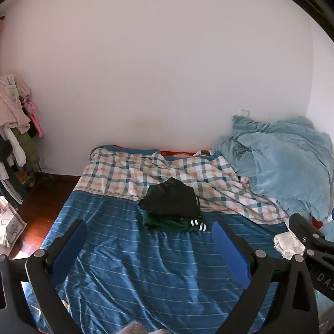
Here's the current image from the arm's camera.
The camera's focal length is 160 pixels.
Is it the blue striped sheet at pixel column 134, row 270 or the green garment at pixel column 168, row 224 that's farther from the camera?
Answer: the green garment
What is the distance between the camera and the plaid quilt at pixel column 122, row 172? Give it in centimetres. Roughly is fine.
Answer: The camera is 119 cm from the plaid quilt at pixel column 122, row 172.
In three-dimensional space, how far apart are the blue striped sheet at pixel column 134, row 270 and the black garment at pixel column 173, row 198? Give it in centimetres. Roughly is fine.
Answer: It comes to 45 cm.
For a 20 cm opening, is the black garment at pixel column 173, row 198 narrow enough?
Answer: No.
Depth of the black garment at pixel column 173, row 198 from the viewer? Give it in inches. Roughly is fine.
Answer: Roughly 35 in.
